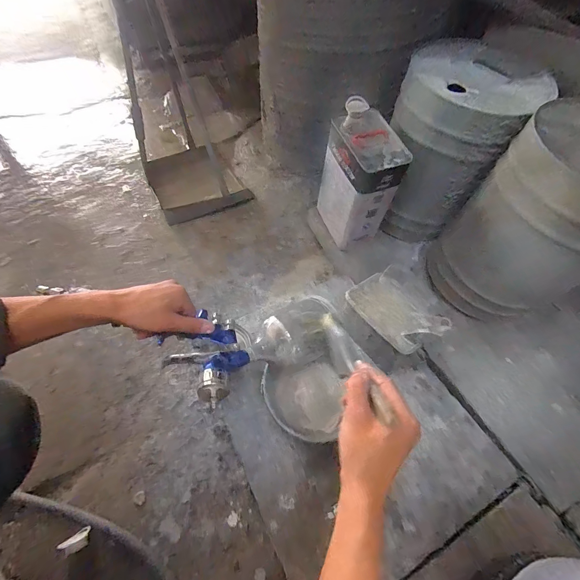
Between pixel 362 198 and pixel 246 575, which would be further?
pixel 362 198

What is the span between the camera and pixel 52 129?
49.73 inches

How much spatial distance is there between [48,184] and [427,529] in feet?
4.276

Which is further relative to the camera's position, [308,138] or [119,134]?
[119,134]

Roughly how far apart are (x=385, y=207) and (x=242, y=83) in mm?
1089

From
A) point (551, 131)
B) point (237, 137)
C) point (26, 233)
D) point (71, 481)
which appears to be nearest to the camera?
point (551, 131)

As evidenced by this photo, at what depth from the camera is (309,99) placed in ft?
2.718

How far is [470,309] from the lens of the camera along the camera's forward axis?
649mm

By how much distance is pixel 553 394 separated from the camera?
0.583m

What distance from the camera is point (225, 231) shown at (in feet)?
2.884

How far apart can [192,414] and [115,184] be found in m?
0.801

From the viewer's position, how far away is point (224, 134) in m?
1.231

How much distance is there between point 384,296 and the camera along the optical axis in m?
0.568

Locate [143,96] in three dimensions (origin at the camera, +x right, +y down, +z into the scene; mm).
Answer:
(-673, -891, 1366)

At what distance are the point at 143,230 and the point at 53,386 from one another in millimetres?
462

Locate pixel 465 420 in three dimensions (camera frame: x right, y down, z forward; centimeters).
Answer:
(31.4, 23.3, 53.6)

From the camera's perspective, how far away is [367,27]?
65.1cm

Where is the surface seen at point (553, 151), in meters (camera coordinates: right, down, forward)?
(0.383, -0.201, 0.437)

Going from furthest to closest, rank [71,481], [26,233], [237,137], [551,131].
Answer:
1. [237,137]
2. [26,233]
3. [71,481]
4. [551,131]

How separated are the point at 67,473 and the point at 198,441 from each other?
0.237 metres

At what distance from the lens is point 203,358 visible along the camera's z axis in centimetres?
38.6

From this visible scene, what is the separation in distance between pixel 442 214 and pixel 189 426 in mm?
716

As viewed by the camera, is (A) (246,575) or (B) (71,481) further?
(B) (71,481)
